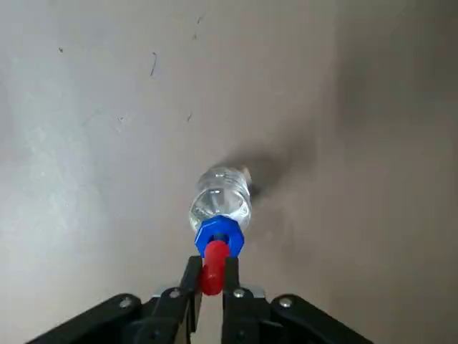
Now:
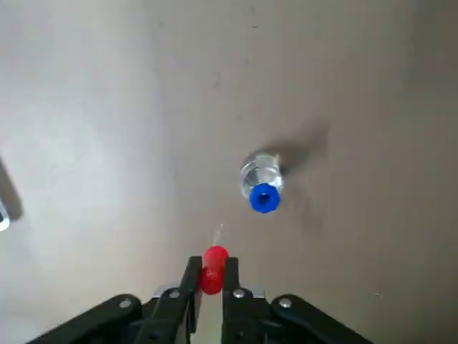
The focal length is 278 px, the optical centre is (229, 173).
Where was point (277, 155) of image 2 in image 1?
[245, 169]
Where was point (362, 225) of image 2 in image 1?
[361, 258]
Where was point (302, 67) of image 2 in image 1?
[273, 47]
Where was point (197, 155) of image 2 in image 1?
[135, 172]
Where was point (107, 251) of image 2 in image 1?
[21, 306]
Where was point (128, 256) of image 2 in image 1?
[51, 311]
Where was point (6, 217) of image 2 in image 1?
out of view
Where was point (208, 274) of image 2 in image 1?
moved
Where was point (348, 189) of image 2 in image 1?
[342, 212]
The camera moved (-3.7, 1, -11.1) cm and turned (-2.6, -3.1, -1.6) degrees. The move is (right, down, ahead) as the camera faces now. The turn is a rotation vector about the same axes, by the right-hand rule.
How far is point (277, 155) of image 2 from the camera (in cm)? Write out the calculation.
Match in image 1: (245, 169)
Lens distortion: small
Corrected for the turn = (245, 169) rotated by (2.6, 3.1, 1.6) degrees = (260, 157)
Shift in x = 260 - 277 = -17 px
Pixels from centre = 260 - 229 = 31 px
Depth = (focal length · move right - pixels from centre · move ahead) / shift = (278 · (-3.7) - 31 · (-11.1)) / (-17) = (-1028.6 - (-344.1)) / (-17) = -684.5 / (-17) = 40.3 cm
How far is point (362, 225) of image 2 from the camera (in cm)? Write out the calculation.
Match in image 1: (361, 258)
Lens distortion: small
Corrected for the turn = (361, 258) rotated by (2.6, 3.1, 1.6) degrees = (376, 250)
Shift in y = 250 - 225 = 25 px
Pixels from centre = 250 - 173 = 77 px
Depth = (focal length · move down - pixels from centre · move ahead) / shift = (278 · 1 - 77 · (-11.1)) / 25 = (278 - (-854.7)) / 25 = 1132.7 / 25 = 45.3 cm
